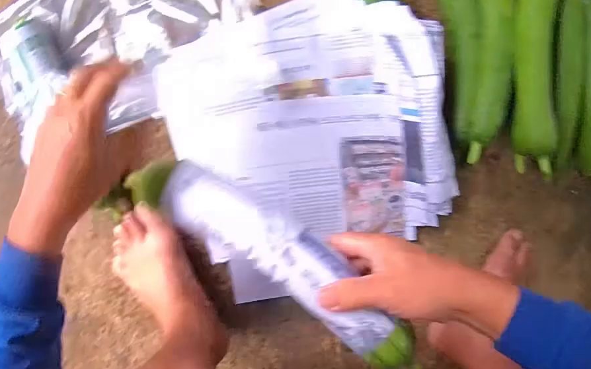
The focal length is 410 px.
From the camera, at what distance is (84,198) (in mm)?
291

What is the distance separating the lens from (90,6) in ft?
1.516

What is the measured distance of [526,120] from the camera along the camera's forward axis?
465mm

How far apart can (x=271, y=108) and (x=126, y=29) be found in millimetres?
221

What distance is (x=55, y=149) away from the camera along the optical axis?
279 millimetres

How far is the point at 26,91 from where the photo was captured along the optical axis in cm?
41.1

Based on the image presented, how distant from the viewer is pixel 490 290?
30.6 cm

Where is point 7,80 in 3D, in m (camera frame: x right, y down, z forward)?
(-0.367, -0.160, 0.426)

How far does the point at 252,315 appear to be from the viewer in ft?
1.932

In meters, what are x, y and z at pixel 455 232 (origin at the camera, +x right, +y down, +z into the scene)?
(0.255, 0.068, 0.613)

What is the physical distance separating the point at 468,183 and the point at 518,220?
0.416ft

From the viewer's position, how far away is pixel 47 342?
0.278 m

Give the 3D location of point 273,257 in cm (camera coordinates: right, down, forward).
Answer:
(-2.0, 6.4, 35.6)

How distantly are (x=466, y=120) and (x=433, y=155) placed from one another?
0.073m

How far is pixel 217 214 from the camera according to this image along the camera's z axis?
0.362 meters
